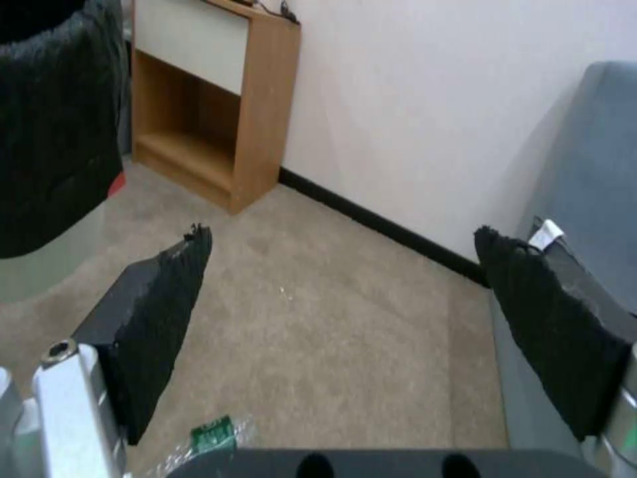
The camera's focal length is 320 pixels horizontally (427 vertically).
I want to know how far pixel column 464, row 193 is from pixel column 461, row 367.
A) 0.78 m
B) 0.46 m
C) 1.34 m
D) 0.27 m
=> B
how much further is pixel column 464, row 193 than pixel column 341, row 409 from the cam
A) 0.25 m
B) 0.44 m
=> B
At what distance from the camera does pixel column 147, row 234 appear?
A) 0.54 m
B) 0.82 m
C) 0.36 m
D) 1.24 m
=> B
